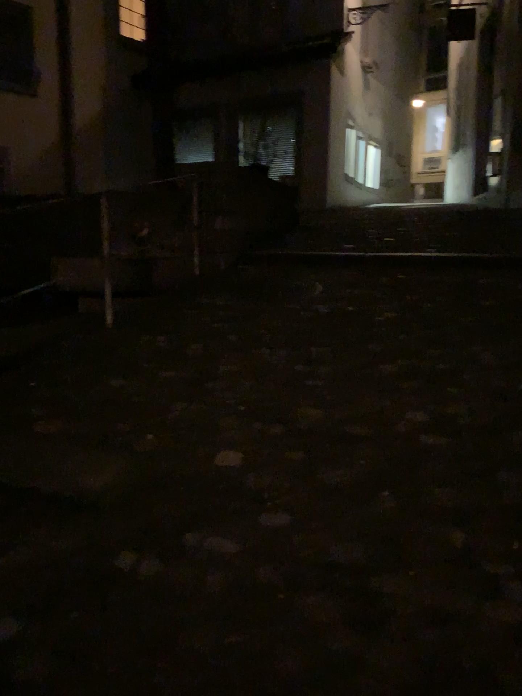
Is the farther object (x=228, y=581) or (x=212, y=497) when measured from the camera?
(x=212, y=497)

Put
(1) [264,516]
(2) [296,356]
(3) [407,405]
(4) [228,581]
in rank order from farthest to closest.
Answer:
(2) [296,356], (3) [407,405], (1) [264,516], (4) [228,581]

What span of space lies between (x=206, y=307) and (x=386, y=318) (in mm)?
1151

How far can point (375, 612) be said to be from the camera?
1457mm

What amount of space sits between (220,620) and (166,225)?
3.96m

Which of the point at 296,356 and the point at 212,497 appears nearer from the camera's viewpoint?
the point at 212,497

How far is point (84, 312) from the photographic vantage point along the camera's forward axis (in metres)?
4.11

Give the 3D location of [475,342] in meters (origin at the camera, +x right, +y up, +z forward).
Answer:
(1.16, -0.01, 3.11)

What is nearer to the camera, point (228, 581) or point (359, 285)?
point (228, 581)

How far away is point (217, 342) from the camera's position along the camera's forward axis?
3.15 meters

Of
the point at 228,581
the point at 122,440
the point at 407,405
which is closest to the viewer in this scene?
the point at 228,581

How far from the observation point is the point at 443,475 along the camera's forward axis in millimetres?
1999

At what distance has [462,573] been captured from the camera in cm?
159

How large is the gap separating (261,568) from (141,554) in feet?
1.16

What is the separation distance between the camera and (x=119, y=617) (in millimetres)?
1441

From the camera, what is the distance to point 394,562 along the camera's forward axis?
1.62 m

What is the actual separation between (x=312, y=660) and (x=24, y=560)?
0.87m

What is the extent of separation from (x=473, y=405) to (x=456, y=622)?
1.20 meters

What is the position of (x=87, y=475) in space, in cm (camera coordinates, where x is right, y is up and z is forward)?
(-61, -48, 203)

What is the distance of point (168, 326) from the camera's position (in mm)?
3426

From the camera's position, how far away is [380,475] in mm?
2004

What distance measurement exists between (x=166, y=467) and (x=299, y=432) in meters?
0.54

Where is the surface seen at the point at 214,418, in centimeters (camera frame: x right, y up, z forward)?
(-19, -32, 238)
